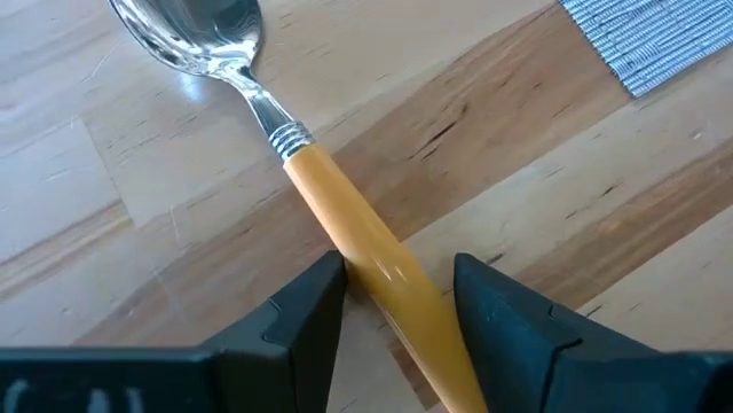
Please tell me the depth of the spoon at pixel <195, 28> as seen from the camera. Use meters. 0.11m
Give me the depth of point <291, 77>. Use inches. 5in
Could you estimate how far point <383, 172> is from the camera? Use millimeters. 113mm
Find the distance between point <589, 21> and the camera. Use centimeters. 12cm
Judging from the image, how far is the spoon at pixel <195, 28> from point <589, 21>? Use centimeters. 12cm
